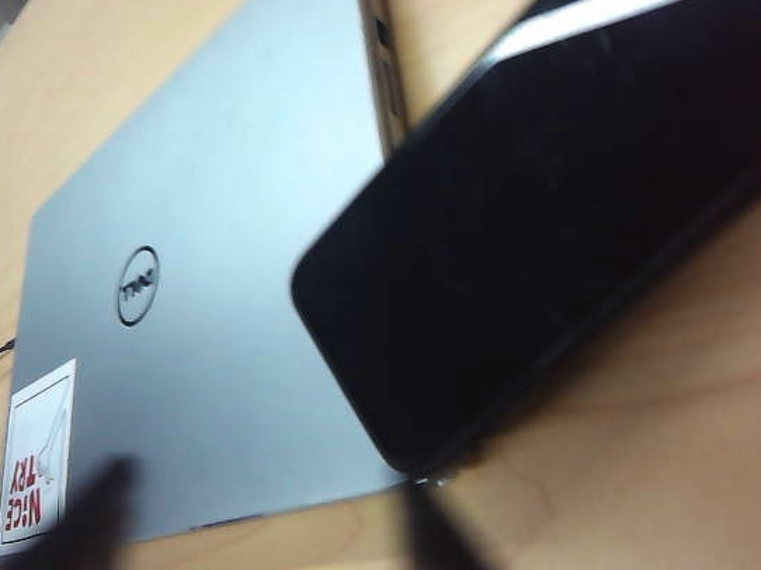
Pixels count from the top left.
Input: After going 7 inches forward, am I still short of the phone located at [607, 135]? (Y/N)
Output: N
Input: can u tell if the phone is left or right of gripper
Reply in plain English.
Output: Right, that's it.
Input: Would the hand remain short of the sticker following a 20 inches forward move along its axis? (Y/N)
Output: N
Input: What forward advance puts the fingertips level with the laptop (inches)? Reply in plain English.
Output: About 8 inches along the axis.
Input: In the camera's picture, would you move the gripper up or down to point at the phone? Reply in plain English.
Output: Go up.
